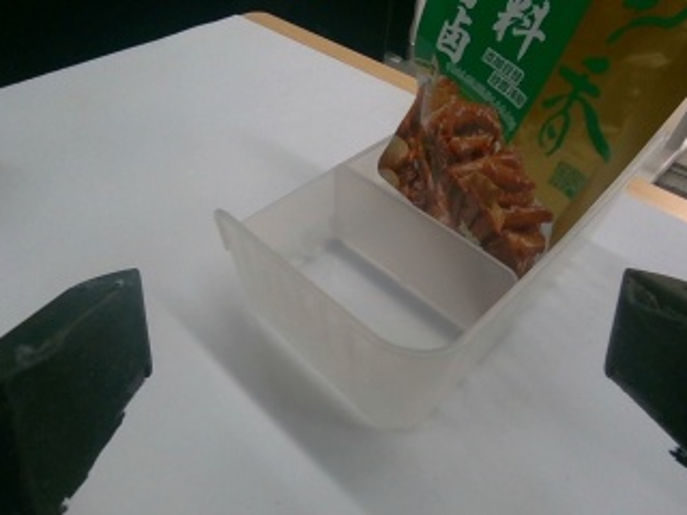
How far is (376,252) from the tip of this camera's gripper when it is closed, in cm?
19.5

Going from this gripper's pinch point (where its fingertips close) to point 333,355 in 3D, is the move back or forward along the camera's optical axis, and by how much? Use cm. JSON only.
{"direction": "forward", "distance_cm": 10.6}

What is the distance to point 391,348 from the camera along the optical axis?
170mm

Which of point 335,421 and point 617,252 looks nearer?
point 335,421

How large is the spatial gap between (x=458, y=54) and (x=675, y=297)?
21.2cm

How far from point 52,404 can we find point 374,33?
4.714ft

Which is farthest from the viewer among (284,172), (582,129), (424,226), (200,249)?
(284,172)

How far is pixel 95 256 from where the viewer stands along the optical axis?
0.315 m

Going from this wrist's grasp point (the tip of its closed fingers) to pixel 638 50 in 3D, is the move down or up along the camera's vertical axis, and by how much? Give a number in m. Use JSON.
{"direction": "up", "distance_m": 0.081}

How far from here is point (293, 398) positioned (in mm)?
249

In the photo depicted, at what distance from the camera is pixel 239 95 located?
1.525ft

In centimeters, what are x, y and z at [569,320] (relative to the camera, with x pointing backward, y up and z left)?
(-28.7, -3.9, -13.9)

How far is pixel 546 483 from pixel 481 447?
32mm

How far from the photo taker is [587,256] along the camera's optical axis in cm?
32.6

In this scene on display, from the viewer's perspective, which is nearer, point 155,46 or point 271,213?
point 271,213

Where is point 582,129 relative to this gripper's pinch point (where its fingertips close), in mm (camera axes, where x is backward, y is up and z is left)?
(-82, 59, -92)

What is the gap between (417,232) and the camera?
0.265 m

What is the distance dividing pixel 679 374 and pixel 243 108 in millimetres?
436

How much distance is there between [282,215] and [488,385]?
0.152 metres

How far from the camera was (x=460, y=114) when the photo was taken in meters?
0.261

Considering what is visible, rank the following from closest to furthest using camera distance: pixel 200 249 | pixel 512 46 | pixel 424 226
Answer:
pixel 512 46, pixel 424 226, pixel 200 249

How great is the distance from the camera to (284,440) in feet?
0.767

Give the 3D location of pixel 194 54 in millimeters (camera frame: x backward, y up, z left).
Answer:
(-522, 229, 169)

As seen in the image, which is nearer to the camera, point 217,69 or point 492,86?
point 492,86

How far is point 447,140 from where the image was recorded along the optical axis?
0.275 meters

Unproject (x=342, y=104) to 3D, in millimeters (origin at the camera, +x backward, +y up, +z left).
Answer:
(-457, 151, 1)

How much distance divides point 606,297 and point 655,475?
11.1 centimetres
